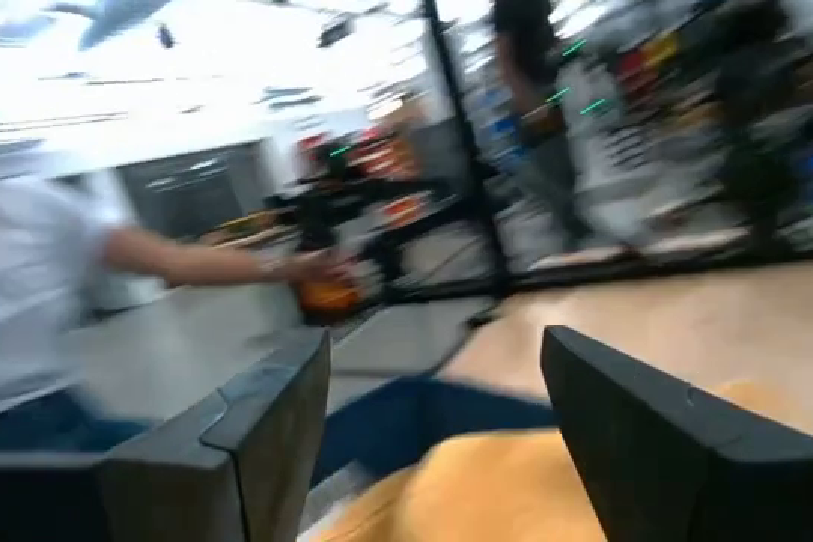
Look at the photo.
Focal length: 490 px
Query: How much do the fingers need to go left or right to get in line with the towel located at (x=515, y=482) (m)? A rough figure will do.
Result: right: 0.05 meters
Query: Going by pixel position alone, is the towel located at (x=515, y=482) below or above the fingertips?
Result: below
